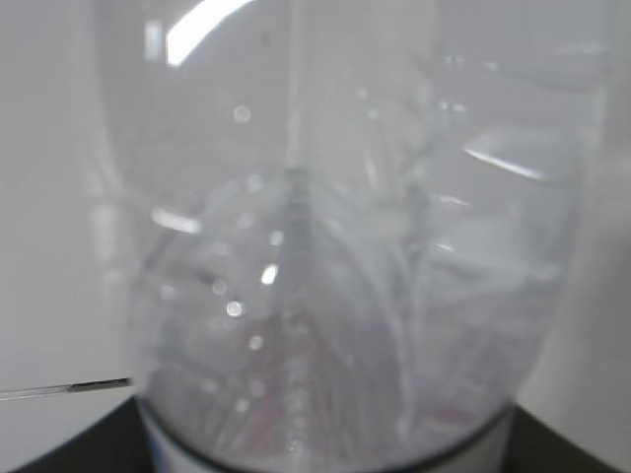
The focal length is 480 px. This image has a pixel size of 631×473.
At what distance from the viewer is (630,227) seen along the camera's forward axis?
175 mm

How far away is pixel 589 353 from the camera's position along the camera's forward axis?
0.195 m

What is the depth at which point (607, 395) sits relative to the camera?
18.5 cm

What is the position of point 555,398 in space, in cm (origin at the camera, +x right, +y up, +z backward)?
(10.7, -7.9, -21.7)

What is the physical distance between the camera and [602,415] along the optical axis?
18.9cm

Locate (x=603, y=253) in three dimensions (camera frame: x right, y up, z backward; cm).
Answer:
(11.0, -1.3, -18.6)

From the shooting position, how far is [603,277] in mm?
186

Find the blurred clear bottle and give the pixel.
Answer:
(335,297)

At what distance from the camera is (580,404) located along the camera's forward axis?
7.93 inches

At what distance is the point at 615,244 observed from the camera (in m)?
0.181

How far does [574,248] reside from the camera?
19.7cm
